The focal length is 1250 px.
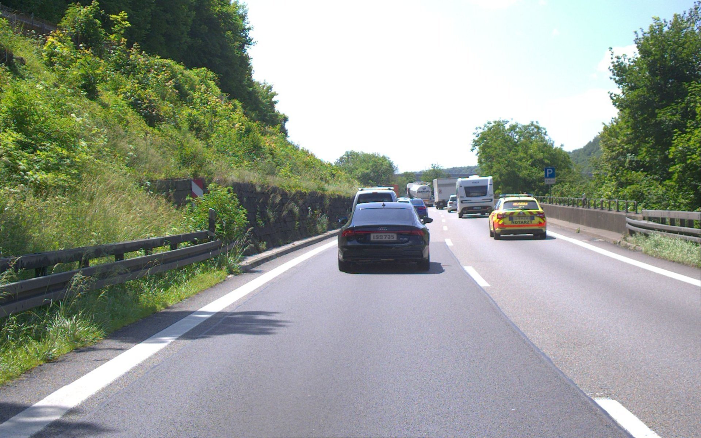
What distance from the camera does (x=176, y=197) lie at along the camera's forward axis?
27327mm

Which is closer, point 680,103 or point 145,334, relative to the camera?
point 145,334

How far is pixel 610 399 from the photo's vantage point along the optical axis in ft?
31.4

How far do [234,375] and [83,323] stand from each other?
2894 mm

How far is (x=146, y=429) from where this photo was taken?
8289mm

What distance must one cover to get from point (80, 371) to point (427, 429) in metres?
3.89

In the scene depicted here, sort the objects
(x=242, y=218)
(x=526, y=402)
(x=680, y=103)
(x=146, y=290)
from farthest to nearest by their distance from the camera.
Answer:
(x=680, y=103) > (x=242, y=218) > (x=146, y=290) > (x=526, y=402)

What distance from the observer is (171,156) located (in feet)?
102

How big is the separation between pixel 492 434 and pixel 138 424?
93.5 inches

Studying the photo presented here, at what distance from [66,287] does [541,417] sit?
705 centimetres

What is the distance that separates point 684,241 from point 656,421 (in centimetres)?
2140

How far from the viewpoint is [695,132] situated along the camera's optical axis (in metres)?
46.2

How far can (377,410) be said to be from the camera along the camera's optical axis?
897 centimetres

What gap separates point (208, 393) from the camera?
31.8 feet

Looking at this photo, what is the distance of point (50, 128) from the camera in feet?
78.1

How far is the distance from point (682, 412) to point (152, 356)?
5.23 metres

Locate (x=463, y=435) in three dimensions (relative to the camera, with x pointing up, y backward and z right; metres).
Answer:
(-1.41, -8.00, 0.73)

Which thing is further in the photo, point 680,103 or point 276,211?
point 680,103

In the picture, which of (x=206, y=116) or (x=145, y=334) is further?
(x=206, y=116)

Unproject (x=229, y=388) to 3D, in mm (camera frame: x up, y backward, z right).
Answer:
(-1383, -10000, -950)

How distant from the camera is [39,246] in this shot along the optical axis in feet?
52.7

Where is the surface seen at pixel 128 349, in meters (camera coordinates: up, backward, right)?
(-1.35, -12.63, -2.22)

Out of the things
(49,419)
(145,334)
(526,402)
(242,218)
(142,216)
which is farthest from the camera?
(242,218)
